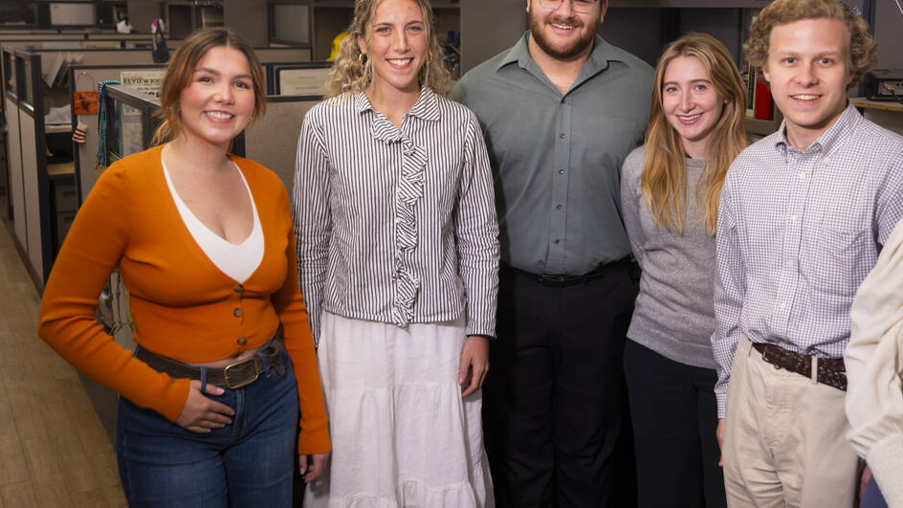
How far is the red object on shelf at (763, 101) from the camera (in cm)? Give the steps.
Edges: (759, 77), (759, 119)
Actual span ~ 14.2 cm
Span in the image = 119 - 77 = 42 px
Focal length ~ 910 px
Depth = focal length * actual span / span in the image = 910 * 14.2 / 42 = 307.7 cm
